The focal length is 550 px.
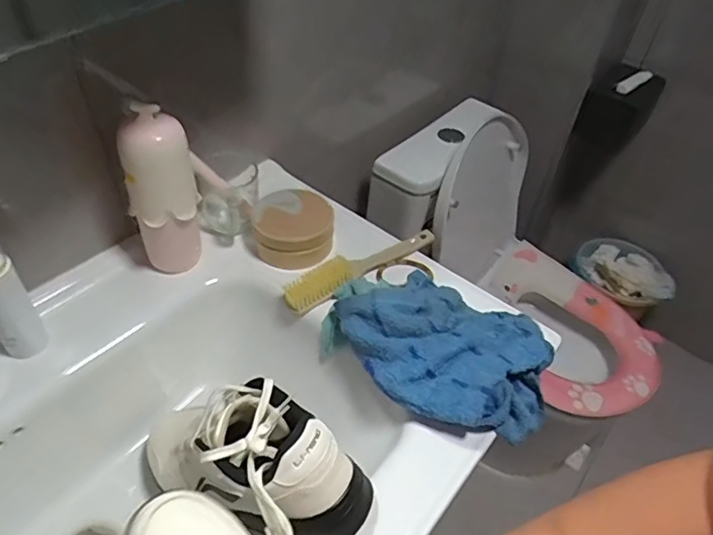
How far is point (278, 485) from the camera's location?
45.3cm

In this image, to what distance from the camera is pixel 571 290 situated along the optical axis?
1.318m

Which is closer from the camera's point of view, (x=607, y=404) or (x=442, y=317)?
(x=442, y=317)

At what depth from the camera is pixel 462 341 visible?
23.28 inches

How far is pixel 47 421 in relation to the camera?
0.574 m

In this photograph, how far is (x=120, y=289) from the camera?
657 millimetres

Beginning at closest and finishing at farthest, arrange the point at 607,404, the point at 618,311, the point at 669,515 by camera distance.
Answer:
the point at 669,515, the point at 607,404, the point at 618,311

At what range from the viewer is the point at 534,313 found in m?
1.359

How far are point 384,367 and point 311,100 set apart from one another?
68.1 cm

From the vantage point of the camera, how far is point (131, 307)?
2.099 feet

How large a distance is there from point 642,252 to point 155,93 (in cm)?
140.1

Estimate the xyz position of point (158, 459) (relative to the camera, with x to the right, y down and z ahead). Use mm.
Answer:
(-209, 203, 583)

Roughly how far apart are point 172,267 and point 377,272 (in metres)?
0.257

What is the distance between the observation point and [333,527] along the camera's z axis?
1.568ft

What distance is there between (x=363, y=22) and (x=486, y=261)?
74.1 centimetres

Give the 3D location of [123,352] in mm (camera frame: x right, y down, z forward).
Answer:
(-262, 95, 620)

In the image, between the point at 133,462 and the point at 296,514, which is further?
the point at 133,462

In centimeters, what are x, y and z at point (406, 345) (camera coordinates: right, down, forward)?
(5.3, 8.3, 58.8)

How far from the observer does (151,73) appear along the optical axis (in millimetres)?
779

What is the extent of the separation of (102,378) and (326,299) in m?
0.265

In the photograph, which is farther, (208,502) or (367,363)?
(367,363)

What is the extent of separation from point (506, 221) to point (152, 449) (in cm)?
111.5

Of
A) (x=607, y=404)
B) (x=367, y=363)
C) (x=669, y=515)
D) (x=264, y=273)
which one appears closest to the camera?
(x=669, y=515)
